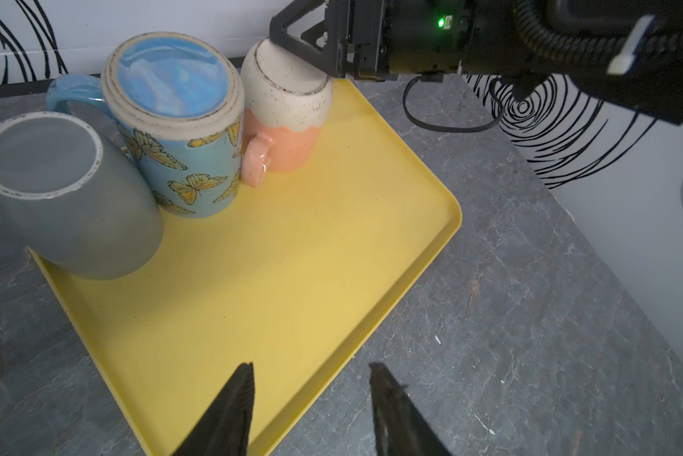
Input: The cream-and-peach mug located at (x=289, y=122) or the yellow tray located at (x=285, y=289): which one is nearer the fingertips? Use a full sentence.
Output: Of the cream-and-peach mug located at (x=289, y=122) and the yellow tray, the fingers are closer to the yellow tray.
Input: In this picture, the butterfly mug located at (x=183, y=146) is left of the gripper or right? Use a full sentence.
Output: To line up with the butterfly mug located at (x=183, y=146), the gripper must shift left.
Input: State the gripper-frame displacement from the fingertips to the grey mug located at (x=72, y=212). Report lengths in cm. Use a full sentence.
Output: The hand-frame displacement from the fingertips to the grey mug located at (x=72, y=212) is 12.7 centimetres left, 2.9 centimetres up and 6.9 centimetres forward.
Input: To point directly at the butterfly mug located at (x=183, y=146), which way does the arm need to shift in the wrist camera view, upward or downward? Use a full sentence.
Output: In the wrist camera frame, the gripper points at the butterfly mug located at (x=183, y=146) by going up.
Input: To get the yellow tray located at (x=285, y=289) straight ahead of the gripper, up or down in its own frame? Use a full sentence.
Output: For pointing at the yellow tray located at (x=285, y=289), the required vertical shift in the gripper's own frame is down.
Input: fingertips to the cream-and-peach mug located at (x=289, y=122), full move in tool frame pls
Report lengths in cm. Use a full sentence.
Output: Measured from the fingertips in the tool frame, the cream-and-peach mug located at (x=289, y=122) lies 1.8 centimetres left, 5.8 centimetres up and 18.5 centimetres forward.
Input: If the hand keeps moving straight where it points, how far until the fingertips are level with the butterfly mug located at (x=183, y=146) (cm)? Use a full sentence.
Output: Looking down the gripper's axis, the fingertips are behind the butterfly mug located at (x=183, y=146) by 10.5 centimetres.
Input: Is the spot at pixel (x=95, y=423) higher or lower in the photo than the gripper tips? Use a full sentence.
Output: The spot at pixel (x=95, y=423) is lower in the photo.
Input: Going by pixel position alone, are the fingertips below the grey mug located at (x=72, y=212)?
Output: Yes.
